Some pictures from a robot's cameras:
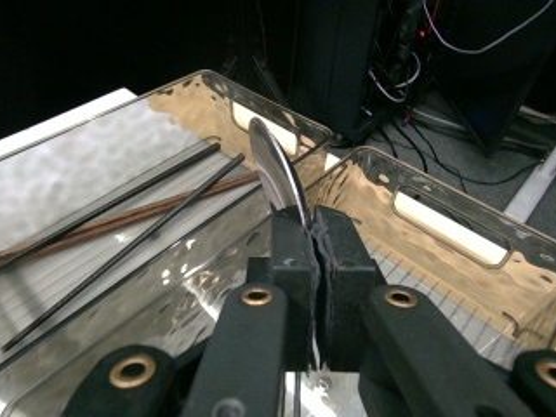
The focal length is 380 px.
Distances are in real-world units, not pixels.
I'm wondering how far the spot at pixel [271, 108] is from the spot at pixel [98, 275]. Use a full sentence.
The spot at pixel [271, 108] lies at a distance from the spot at pixel [98, 275] of about 191 mm.
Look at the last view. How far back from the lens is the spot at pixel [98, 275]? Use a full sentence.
The camera is separated from the spot at pixel [98, 275] by 279 mm.
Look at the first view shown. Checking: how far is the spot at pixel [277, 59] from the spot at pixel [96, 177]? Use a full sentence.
The spot at pixel [96, 177] lies at a distance from the spot at pixel [277, 59] of about 1179 mm.
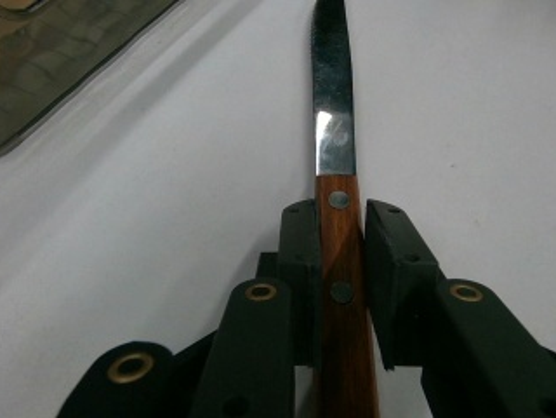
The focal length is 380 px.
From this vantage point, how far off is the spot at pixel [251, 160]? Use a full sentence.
Looking through the camera, the spot at pixel [251, 160] is about 130 mm away.
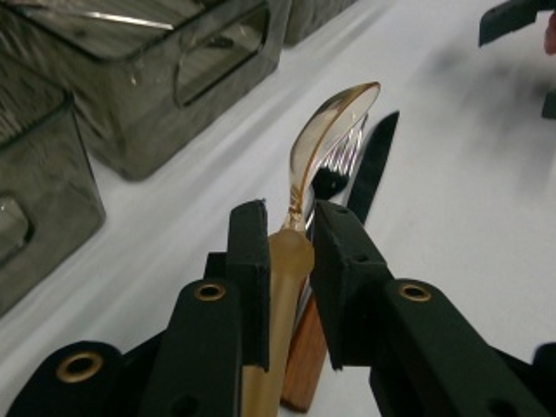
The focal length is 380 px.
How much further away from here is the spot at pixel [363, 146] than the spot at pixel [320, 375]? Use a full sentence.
The camera's distance to the spot at pixel [363, 146] is greater than its distance to the spot at pixel [320, 375] by 87 mm.
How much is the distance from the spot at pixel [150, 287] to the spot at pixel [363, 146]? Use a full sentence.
Measured in 3D, the distance from the spot at pixel [150, 287] to the spot at pixel [363, 146] is 160 mm.
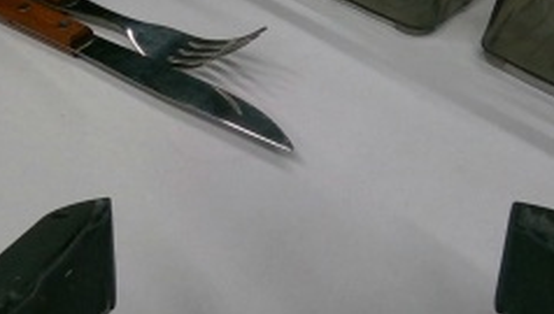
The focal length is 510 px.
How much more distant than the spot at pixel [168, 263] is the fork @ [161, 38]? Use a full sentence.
Measured from the camera, the fork @ [161, 38] sits behind the spot at pixel [168, 263] by 72 mm.
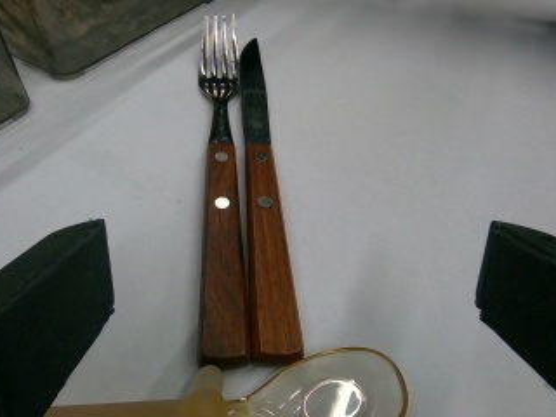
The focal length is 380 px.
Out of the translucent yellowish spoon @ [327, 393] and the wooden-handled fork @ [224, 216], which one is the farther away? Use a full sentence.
Between the translucent yellowish spoon @ [327, 393] and the wooden-handled fork @ [224, 216], the object deeper in the scene is the wooden-handled fork.
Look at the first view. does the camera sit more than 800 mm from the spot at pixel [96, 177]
No.
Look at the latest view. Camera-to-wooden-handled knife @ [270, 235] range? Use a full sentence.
The estimated depth of the wooden-handled knife @ [270, 235] from the camera is 143 mm.
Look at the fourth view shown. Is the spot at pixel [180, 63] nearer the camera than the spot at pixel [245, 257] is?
No.
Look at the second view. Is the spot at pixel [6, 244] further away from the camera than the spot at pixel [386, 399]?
Yes.
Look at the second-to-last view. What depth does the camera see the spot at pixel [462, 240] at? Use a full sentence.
The depth of the spot at pixel [462, 240] is 151 mm.
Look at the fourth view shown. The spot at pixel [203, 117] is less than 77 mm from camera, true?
No.
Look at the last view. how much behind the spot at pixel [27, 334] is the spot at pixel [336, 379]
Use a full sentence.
The spot at pixel [336, 379] is farther from the camera than the spot at pixel [27, 334] by 59 mm.
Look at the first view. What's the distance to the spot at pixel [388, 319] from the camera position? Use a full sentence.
The spot at pixel [388, 319] has a depth from the camera of 64 mm.
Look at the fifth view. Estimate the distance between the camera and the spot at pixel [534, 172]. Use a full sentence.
The spot at pixel [534, 172] is at a depth of 206 mm.
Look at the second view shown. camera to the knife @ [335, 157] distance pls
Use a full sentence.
Relative to the camera, the knife @ [335, 157] sits at a depth of 106 mm.
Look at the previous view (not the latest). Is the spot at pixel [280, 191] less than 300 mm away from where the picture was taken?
Yes.
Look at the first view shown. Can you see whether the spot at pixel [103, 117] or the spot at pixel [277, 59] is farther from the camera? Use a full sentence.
Looking at the spot at pixel [103, 117] and the spot at pixel [277, 59], the one further back is the spot at pixel [277, 59].
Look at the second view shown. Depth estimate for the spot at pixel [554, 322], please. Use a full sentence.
The spot at pixel [554, 322] appears at a camera distance of 99 mm.
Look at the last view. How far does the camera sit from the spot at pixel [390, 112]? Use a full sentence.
The distance between the camera and the spot at pixel [390, 112] comes out to 224 mm.
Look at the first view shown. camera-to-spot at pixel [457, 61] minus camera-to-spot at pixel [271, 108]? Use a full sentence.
The difference in camera distance, the spot at pixel [457, 61] minus the spot at pixel [271, 108], is 1062 mm.
